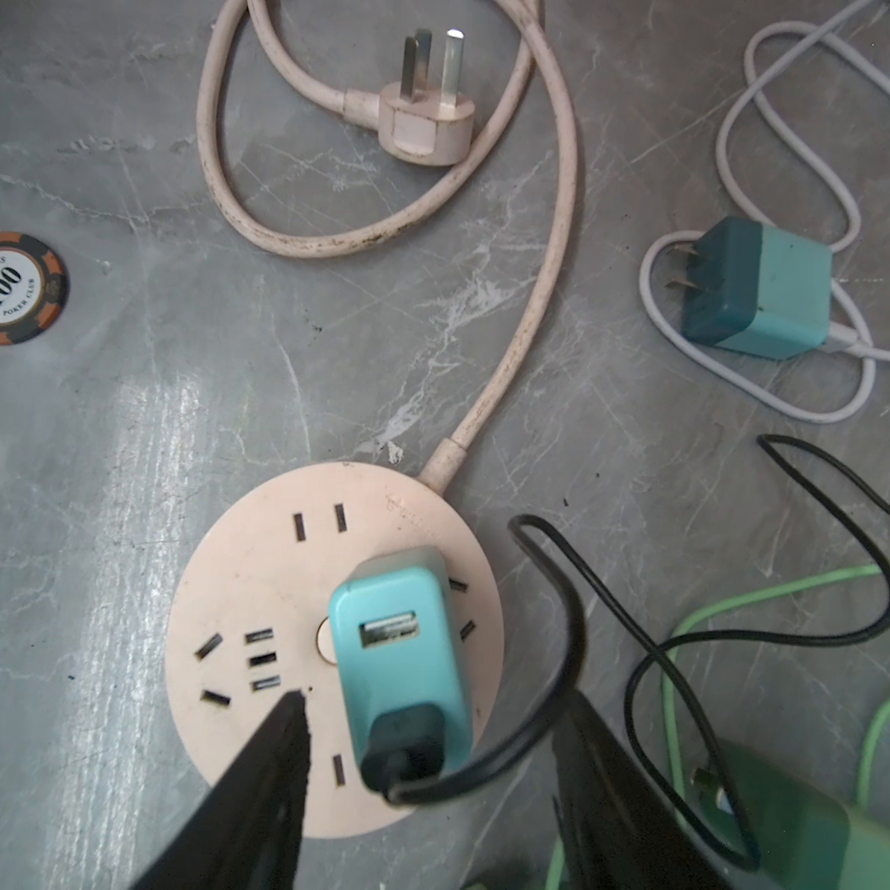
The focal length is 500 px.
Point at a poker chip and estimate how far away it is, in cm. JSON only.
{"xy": [5, 279], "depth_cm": 18.0}
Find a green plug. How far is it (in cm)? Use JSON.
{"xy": [826, 848], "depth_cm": 14.2}
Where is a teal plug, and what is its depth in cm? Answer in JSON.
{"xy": [756, 301], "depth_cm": 18.3}
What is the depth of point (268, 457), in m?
0.18
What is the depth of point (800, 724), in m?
0.19
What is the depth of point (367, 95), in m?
0.19
